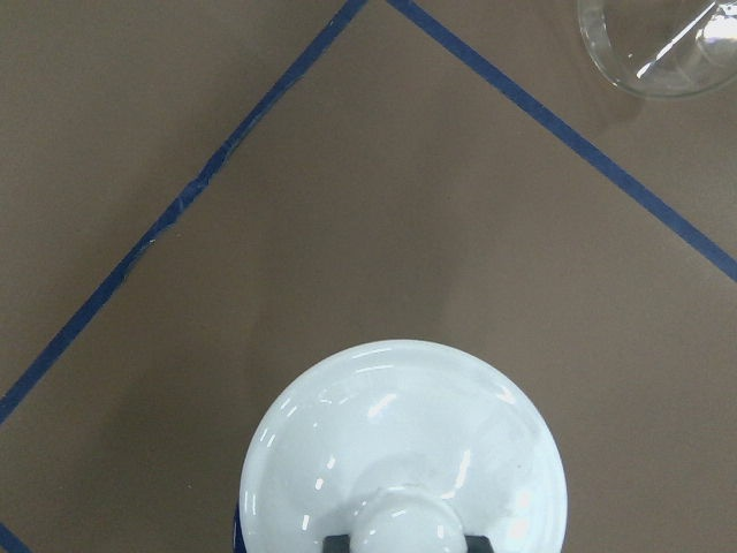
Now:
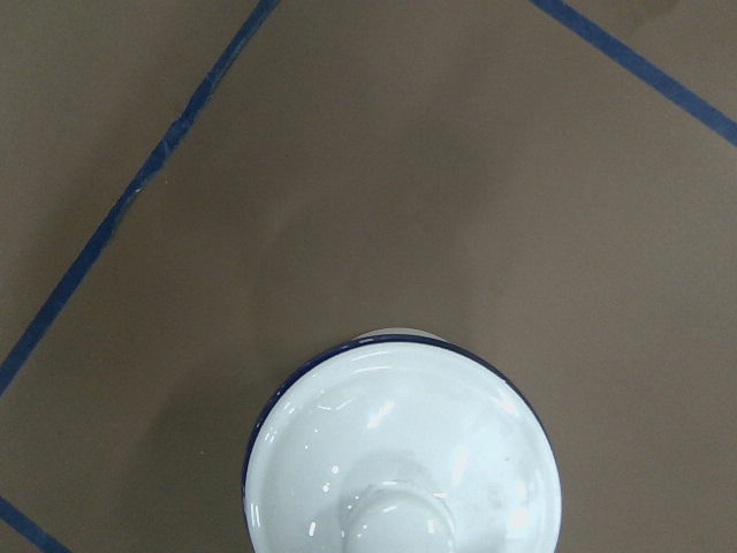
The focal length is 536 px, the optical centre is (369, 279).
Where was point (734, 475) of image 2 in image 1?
[675, 538]
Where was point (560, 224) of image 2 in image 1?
[530, 299]
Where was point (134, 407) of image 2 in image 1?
[129, 441]
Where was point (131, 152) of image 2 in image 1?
[149, 206]
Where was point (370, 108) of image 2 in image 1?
[367, 184]
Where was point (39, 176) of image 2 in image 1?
[61, 221]
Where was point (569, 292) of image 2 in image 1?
[535, 360]
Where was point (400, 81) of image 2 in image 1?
[396, 162]
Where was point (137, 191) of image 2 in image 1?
[151, 242]
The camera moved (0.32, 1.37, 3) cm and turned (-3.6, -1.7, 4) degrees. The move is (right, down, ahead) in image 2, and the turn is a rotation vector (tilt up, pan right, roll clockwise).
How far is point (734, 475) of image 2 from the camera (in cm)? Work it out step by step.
In image 1: (675, 538)
Lens distortion: small
Without the rotation = (675, 538) rotated by (3.6, 1.7, -4) degrees = (704, 480)
Shift in x = 704 - 734 = -30 px
Pixels from centre = 704 - 369 = 335 px
Depth = (focal length * move right - pixels from centre * move ahead) / shift = (536 * 0.32 - 335 * 3) / (-30) = (171.52 - 1005) / (-30) = -833.48 / (-30) = 27.8 cm
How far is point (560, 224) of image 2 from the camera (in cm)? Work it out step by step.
In image 1: (530, 299)
Lens distortion: small
Without the rotation = (530, 299) rotated by (3.6, 1.7, -4) degrees = (547, 253)
Shift in y = 253 - 224 = 29 px
Pixels from centre = 253 - 279 = -26 px
Depth = (focal length * move down - pixels from centre * move ahead) / shift = (536 * 1.37 - (-26) * 3) / 29 = (734.32 - (-78)) / 29 = 812.32 / 29 = 28.0 cm
